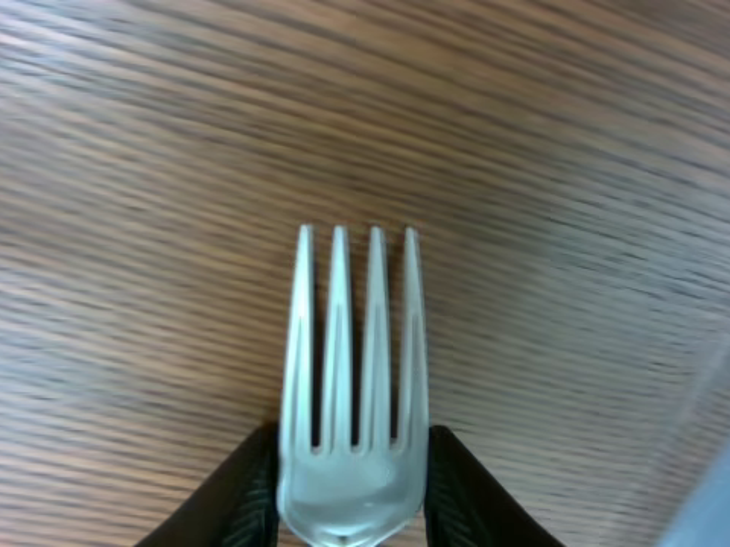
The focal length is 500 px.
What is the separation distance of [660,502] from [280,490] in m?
0.10

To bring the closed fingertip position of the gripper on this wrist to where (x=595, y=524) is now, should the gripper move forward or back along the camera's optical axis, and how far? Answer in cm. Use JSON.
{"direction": "forward", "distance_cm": 2.5}

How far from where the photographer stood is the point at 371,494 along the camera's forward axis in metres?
0.09

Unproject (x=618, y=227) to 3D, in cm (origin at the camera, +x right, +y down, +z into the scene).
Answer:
(4.8, -0.9, 9.4)

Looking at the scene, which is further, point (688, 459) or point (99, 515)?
point (688, 459)

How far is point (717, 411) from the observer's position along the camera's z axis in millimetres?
115

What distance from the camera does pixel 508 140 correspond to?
85mm

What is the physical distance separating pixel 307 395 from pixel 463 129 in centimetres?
5.4

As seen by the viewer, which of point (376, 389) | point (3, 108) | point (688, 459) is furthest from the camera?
point (688, 459)

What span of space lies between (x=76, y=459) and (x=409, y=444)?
0.06 m

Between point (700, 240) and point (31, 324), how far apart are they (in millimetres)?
125

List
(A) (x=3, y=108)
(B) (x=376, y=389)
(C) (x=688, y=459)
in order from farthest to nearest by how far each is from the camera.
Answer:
1. (C) (x=688, y=459)
2. (B) (x=376, y=389)
3. (A) (x=3, y=108)

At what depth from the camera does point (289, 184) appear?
0.08 metres

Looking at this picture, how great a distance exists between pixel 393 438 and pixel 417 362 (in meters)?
0.02

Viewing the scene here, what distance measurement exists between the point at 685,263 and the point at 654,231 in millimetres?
11

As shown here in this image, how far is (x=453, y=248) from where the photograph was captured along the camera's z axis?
9.0cm

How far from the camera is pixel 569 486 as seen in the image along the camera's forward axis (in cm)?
11.5

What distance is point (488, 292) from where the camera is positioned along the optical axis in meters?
0.09

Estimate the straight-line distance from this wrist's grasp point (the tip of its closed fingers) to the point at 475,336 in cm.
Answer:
3.2

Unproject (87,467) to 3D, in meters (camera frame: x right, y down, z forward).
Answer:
(-0.052, 0.037, 0.091)

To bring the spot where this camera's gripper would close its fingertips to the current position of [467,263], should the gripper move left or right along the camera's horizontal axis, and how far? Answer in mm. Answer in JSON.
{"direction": "right", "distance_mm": 21}

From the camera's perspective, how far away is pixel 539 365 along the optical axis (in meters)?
0.10

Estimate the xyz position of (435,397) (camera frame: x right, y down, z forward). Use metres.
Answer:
(0.014, 0.025, 0.100)

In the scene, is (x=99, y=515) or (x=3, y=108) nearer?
(x=3, y=108)

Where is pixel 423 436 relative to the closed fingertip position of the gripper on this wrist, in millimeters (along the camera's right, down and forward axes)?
(14, -2, 1)

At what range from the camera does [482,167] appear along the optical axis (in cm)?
8.6
